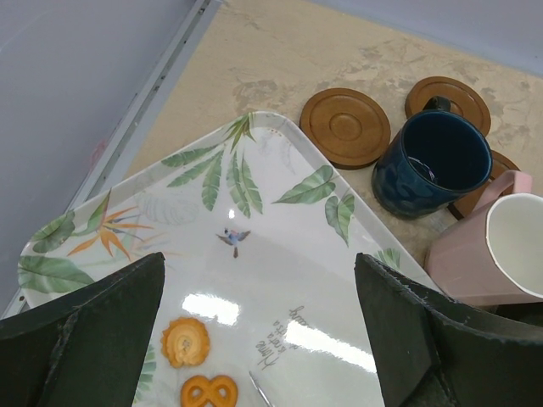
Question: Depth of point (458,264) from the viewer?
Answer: 27.8cm

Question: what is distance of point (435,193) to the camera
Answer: 29.6cm

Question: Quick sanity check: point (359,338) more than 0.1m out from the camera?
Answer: Yes

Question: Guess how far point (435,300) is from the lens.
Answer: 9.1cm

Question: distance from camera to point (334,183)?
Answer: 36.0cm

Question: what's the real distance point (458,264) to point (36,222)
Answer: 40.0cm

